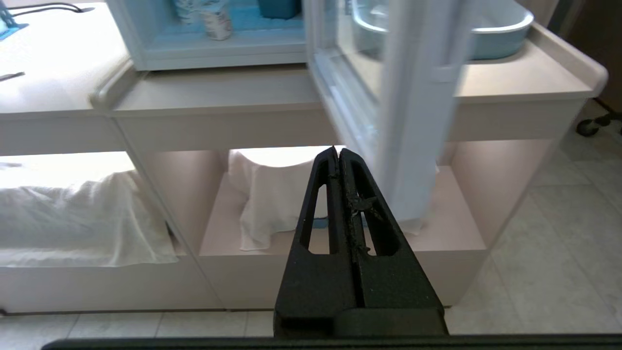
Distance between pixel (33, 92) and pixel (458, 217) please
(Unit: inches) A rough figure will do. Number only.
42

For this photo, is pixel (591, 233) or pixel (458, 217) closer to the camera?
pixel (458, 217)

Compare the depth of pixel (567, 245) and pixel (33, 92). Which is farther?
pixel (567, 245)

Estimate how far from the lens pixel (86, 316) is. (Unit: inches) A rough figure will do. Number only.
47

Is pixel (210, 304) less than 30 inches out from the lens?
no

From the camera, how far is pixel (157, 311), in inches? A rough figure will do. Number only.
46

